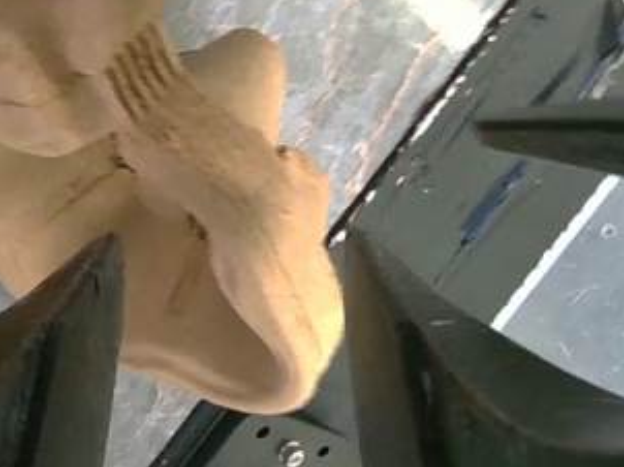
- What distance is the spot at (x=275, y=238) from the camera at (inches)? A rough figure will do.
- Estimated at 6 in.
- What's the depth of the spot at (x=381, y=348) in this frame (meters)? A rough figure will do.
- About 0.11 m.
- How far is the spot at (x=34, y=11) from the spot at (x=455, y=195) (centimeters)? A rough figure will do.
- Roughly 23 cm in a straight line.
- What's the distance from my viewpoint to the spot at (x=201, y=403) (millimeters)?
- Somewhere near 324 mm.
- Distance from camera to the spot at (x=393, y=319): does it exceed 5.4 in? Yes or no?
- No.
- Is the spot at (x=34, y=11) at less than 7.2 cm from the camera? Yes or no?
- No.
